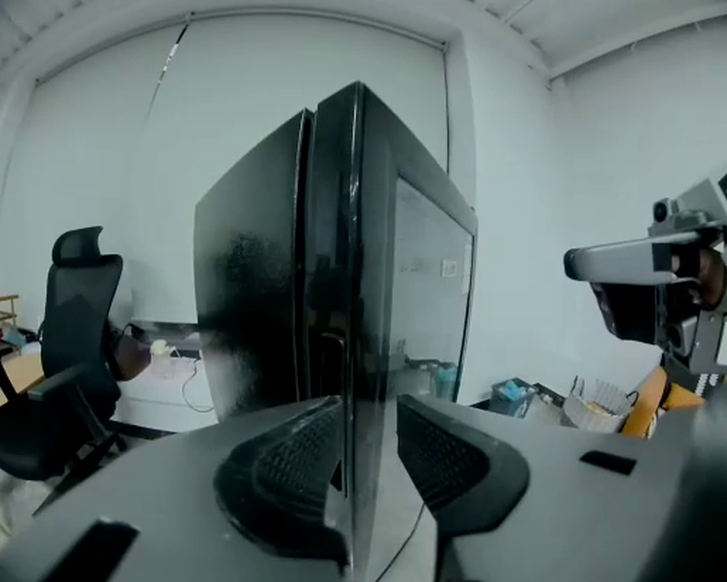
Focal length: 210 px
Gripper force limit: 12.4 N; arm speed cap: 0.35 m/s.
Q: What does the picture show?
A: A gripper's two dark fingers are in front of a tall, shiny black cabinet or appliance in a white-walled room, with an office chair to the left and part of a robot arm to the right.
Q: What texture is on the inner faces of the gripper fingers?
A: A bumpy, grid-like texture
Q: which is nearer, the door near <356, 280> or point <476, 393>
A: the door near <356, 280>
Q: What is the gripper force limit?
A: The gripper force limit is 12.4 N.
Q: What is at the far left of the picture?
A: It is a black office chair with a headrest.
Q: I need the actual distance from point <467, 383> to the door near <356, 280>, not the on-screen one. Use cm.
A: 132.7 cm
